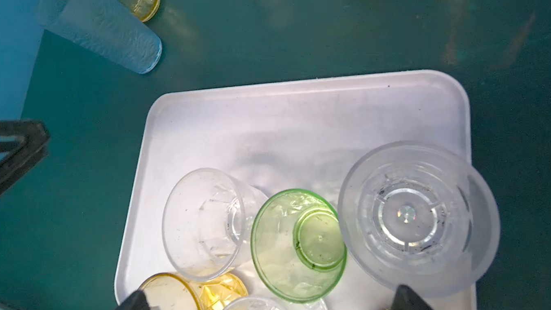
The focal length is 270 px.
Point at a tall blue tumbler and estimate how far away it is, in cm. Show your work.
Location: (78, 10)
Opposite edges: (81, 46), (119, 2)
Size in pixels = √((119 − 81)² + (46 − 2)²) = 58 px
Real size ≈ 7.4 cm
Distance = focal length × real size / size in pixels = 270 × 7.4 / 58 = 34.4 cm
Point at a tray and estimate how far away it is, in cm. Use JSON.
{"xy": [284, 136], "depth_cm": 30.9}
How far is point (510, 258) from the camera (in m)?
0.206
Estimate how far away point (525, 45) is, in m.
0.231
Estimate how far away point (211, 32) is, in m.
0.401
